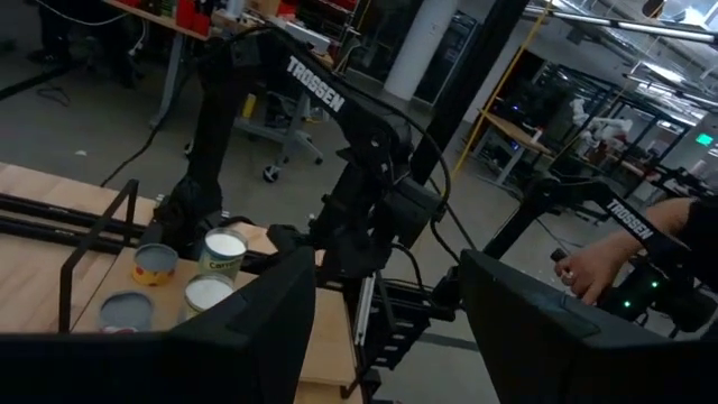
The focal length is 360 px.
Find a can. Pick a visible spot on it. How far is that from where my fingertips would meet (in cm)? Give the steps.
Where the fingertips would meet: at (395, 269), depth ≈ 11.0 cm
Can: at (226, 242), depth ≈ 57.6 cm
Ahead = object depth - fingertip depth = 57.6 - 11.0 = 46.6 cm
Right of the fingertips ≈ -22.5 cm
Down from the fingertips ≈ 4.0 cm
Straight-line distance = √(ahead² + right² + down²) = √(46.6² + (-22.5)² + 4.0²) = 51.9 cm
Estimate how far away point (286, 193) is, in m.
2.77
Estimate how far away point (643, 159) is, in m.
4.47
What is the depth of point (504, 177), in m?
4.79
